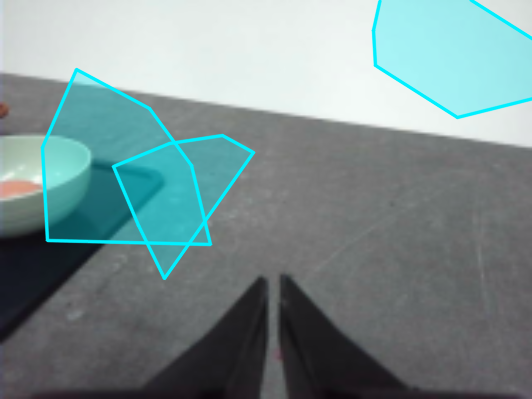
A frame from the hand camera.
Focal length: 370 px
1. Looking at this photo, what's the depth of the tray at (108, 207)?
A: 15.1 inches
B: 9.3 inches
A: 15.1 inches
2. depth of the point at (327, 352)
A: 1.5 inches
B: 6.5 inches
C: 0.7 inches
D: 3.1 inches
D: 3.1 inches
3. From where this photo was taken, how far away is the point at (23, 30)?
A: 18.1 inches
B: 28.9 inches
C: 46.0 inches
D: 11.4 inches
B: 28.9 inches
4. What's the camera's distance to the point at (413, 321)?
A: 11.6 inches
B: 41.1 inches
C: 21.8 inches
A: 11.6 inches
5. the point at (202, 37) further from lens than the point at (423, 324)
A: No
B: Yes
B: Yes
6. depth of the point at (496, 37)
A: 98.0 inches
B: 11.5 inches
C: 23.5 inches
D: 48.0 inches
C: 23.5 inches
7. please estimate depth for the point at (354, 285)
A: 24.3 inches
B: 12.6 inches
B: 12.6 inches
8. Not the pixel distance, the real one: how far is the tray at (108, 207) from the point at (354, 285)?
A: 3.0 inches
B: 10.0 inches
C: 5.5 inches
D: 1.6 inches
B: 10.0 inches
